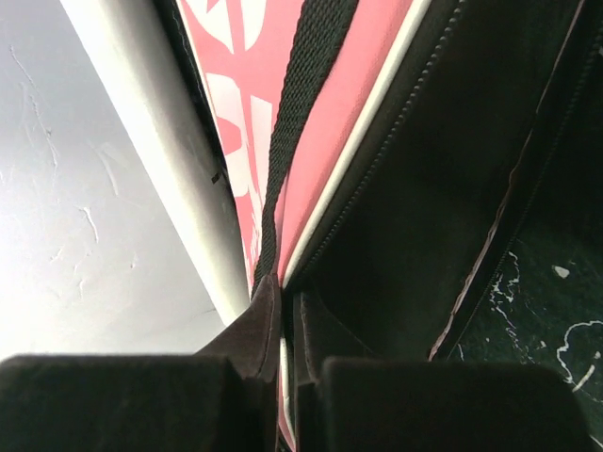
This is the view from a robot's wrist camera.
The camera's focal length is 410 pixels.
<question>Now determine: the surface at x=220, y=102 or the surface at x=249, y=98, which is farther from the camera?</question>
<answer>The surface at x=220, y=102</answer>
<question>distance camera the surface at x=566, y=63
A rough figure will do.</question>
<answer>About 104 millimeters</answer>
<question>How much farther from the camera is the surface at x=133, y=104 than the surface at x=397, y=391? A rough figure will do.</question>
<answer>About 310 millimeters</answer>
<question>Looking at this photo, is the surface at x=455, y=298 or the surface at x=320, y=47 farther from where the picture was taken?</question>
<answer>The surface at x=455, y=298</answer>
<question>What's the length of the vector from the surface at x=220, y=102 to the surface at x=397, y=391? A rough figure will do.</question>
<answer>About 238 millimeters</answer>
